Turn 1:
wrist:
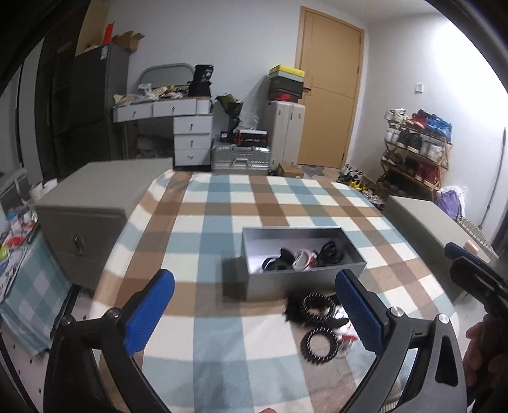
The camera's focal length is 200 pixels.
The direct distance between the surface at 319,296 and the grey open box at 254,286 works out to 0.100 m.
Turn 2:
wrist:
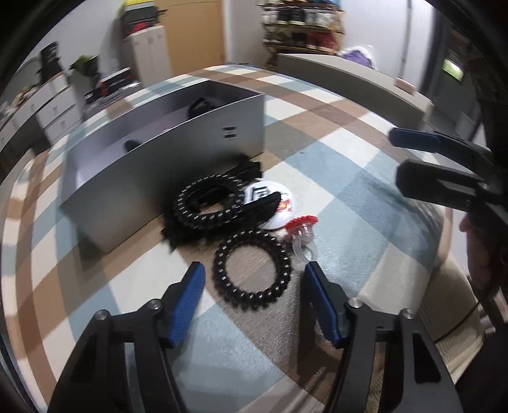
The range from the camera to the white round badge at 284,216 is 0.147 m.
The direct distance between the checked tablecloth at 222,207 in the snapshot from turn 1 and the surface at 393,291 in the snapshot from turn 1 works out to 0.428 m.
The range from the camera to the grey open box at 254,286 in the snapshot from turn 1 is 0.241 m.
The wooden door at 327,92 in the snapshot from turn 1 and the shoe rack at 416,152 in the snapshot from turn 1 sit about 1.338 m from each other.
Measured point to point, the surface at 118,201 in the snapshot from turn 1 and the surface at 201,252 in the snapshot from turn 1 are 0.239 m apart.
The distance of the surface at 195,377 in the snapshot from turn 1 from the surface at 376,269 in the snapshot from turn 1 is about 0.370 m.
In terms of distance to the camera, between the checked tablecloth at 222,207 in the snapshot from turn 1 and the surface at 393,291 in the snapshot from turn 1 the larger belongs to the checked tablecloth at 222,207 in the snapshot from turn 1.
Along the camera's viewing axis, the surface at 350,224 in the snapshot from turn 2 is 0.149 m out.
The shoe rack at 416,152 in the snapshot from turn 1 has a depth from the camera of 1.090 m.
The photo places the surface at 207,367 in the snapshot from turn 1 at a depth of 0.173 m.
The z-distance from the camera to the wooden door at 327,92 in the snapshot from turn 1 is 1.892 m.
